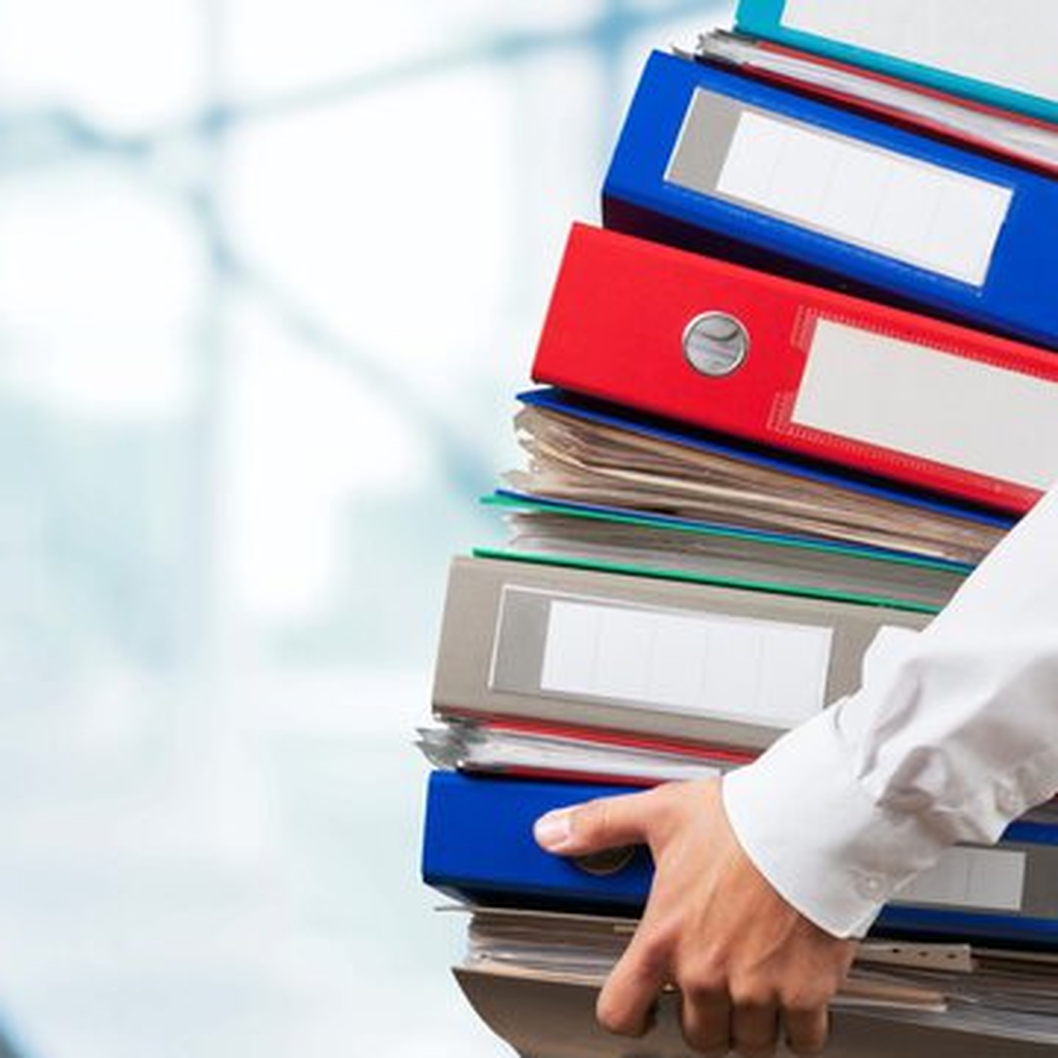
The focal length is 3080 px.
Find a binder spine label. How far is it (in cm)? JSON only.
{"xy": [841, 186], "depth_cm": 141.9}
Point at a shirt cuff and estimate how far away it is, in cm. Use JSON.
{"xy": [824, 830], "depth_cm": 126.0}
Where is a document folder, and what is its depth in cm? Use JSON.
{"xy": [933, 903], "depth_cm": 137.0}
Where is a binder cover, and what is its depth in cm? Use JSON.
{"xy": [662, 659], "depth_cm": 137.7}
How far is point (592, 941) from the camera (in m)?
1.402
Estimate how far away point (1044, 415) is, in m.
1.398
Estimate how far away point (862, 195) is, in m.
1.418
